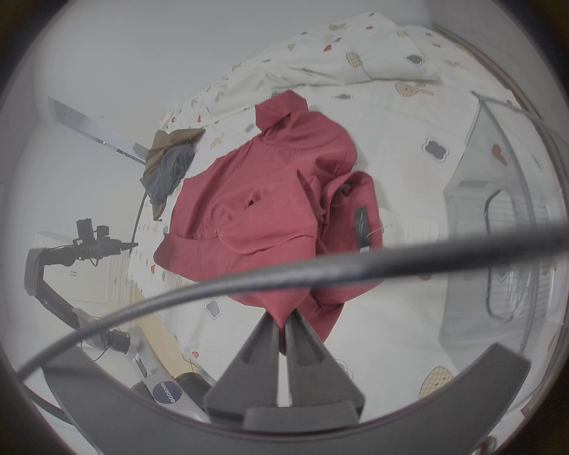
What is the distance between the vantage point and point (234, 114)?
51.6 centimetres

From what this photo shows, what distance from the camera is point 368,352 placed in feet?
0.502

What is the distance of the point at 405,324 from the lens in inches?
5.59

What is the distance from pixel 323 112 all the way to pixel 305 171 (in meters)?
0.206

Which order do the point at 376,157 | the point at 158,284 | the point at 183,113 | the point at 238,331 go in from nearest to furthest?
the point at 376,157 → the point at 238,331 → the point at 158,284 → the point at 183,113

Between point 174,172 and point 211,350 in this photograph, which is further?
point 174,172

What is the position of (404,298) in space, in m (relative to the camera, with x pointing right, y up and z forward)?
(0.152, -0.089, 0.152)

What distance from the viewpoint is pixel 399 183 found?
188 mm

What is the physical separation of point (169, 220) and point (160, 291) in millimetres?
280

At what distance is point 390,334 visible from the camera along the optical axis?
14.7 cm

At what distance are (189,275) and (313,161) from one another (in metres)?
0.378

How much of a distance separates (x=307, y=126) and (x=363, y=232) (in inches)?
9.00

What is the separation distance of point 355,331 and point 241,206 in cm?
29.6

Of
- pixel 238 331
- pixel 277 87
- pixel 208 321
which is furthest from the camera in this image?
pixel 277 87

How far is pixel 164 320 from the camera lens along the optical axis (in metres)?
0.410

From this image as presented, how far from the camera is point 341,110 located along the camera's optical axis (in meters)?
0.269

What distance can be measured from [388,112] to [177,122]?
1.246 m

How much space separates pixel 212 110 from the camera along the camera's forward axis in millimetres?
590

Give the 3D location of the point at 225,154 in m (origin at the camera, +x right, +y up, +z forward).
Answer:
(-0.186, 0.233, 0.441)

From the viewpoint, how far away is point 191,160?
584 mm

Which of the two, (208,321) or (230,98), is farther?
(230,98)

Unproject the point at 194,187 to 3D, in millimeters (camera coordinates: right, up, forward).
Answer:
(-302, 137, 466)
